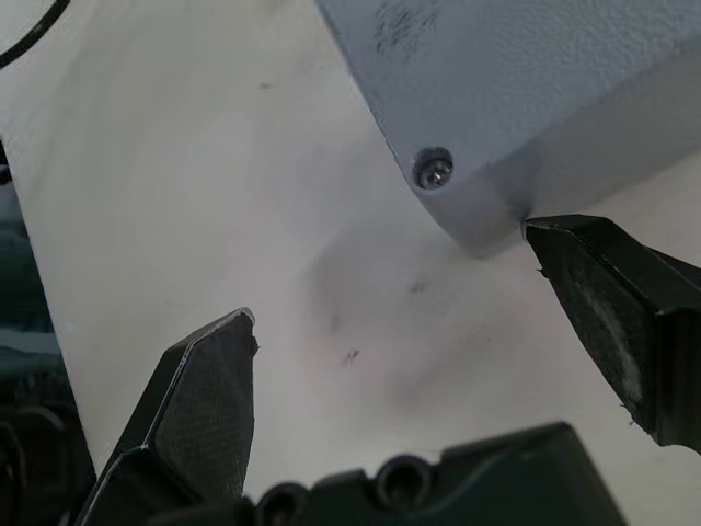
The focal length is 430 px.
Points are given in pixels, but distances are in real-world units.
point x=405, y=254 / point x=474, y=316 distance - 1 inch
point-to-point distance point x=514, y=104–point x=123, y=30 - 9 inches
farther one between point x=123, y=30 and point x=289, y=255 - Point x=123, y=30
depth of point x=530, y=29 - 3 inches
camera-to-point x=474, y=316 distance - 5 inches
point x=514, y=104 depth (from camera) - 3 inches
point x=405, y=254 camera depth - 5 inches
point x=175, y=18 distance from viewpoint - 8 inches
